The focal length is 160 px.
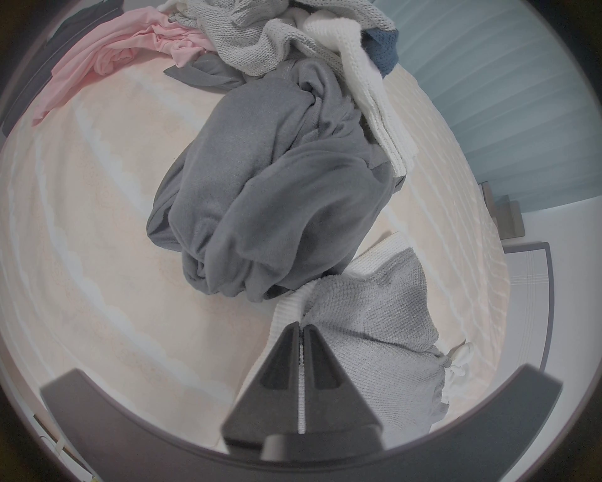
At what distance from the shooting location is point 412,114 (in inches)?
11.04

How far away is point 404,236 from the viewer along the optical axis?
0.600ft

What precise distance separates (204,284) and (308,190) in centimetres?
6.8

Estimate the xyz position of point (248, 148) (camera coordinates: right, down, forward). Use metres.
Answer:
(-0.022, -0.039, 0.062)

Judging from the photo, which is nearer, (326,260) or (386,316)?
(326,260)

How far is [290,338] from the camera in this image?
0.243 feet

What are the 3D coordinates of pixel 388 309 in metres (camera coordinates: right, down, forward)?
(0.074, 0.057, 0.121)

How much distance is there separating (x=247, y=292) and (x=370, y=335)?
0.101 m

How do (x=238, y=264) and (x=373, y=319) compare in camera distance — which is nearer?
(x=238, y=264)

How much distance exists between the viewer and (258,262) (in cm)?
6.7

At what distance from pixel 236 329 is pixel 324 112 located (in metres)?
0.142

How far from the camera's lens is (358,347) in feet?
0.344

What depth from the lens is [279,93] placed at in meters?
0.063

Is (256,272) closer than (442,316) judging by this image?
Yes

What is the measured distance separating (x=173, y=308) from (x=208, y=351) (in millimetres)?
38

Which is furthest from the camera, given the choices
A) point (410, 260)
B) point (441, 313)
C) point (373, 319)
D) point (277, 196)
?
point (441, 313)

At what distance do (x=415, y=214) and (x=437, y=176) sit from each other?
0.172m

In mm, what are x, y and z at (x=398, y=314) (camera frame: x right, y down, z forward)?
(84, 63, 119)

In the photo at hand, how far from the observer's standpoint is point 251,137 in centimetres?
6.2

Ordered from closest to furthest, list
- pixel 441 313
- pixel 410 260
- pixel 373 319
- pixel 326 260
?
pixel 326 260 → pixel 373 319 → pixel 410 260 → pixel 441 313

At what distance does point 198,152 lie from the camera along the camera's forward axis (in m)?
0.058

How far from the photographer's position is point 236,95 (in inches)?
2.28

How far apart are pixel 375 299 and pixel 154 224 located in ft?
0.538
